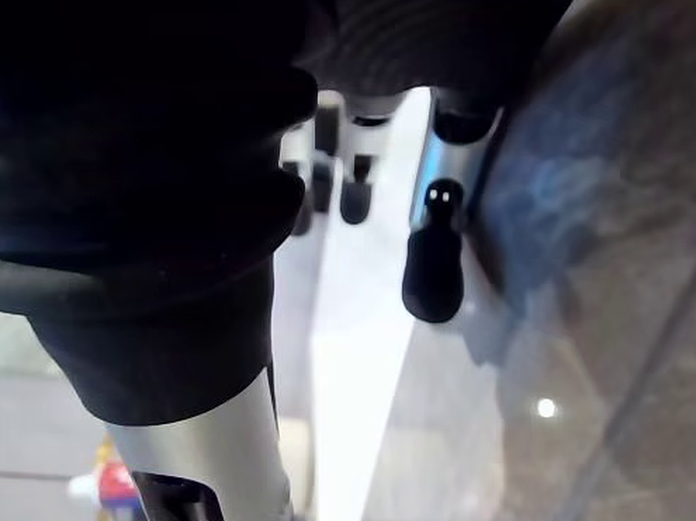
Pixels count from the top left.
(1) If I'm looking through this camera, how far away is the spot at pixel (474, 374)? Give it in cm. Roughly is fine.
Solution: 12 cm
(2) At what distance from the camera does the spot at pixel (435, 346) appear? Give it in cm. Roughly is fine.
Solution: 14 cm
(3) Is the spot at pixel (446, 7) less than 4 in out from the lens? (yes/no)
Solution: yes
